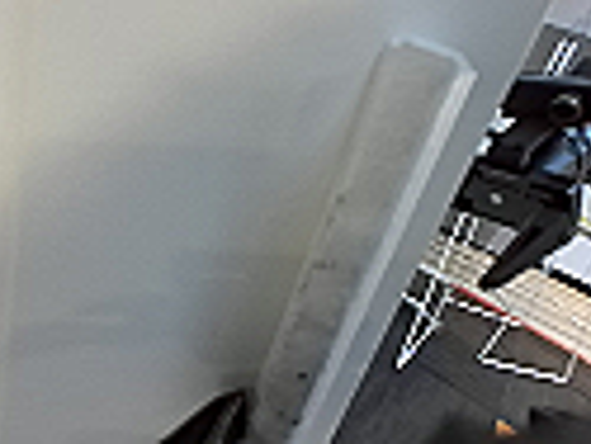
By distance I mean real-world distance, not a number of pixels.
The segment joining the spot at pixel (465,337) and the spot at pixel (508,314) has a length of 49 centimeters.
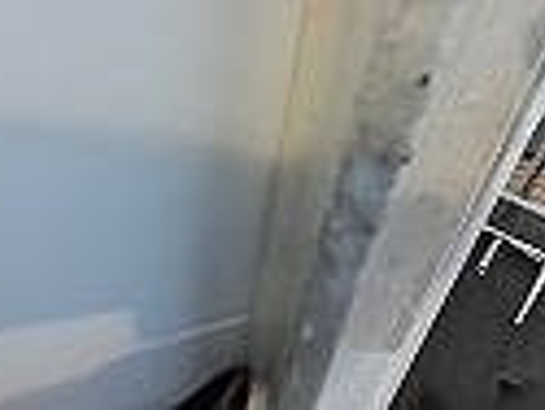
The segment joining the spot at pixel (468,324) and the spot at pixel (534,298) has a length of 40 centimeters.
